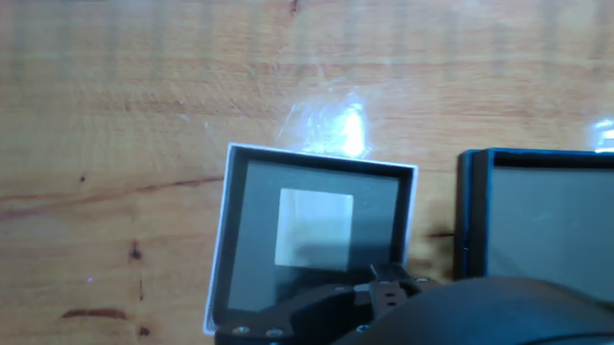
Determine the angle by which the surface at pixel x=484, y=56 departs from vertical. 90 degrees.
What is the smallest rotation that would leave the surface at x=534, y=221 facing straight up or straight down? 0 degrees.
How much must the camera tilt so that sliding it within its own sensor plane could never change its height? 3 degrees.
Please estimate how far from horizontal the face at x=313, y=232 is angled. 6 degrees.
